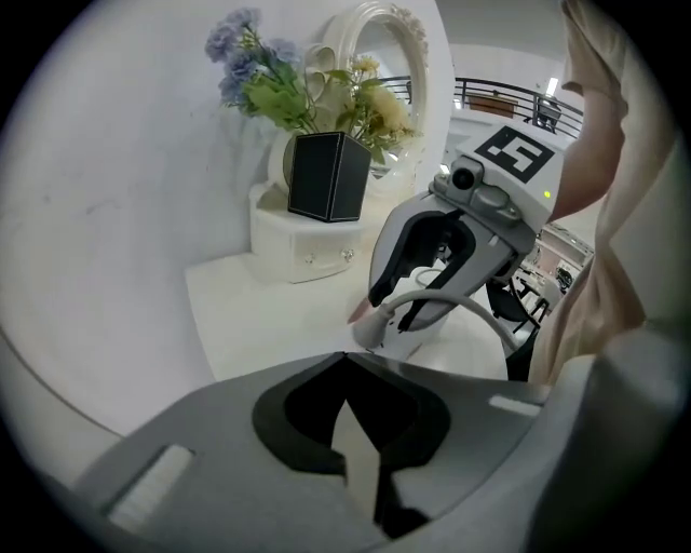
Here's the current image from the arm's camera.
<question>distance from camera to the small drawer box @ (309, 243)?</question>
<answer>21.8 cm</answer>
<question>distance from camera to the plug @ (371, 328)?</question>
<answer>12.6 cm</answer>
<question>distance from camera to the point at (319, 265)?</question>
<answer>25.3 cm</answer>
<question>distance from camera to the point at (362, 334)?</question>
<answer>13.9 cm</answer>
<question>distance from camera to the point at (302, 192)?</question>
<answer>22.3 cm</answer>
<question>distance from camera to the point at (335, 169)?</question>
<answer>18.7 cm</answer>
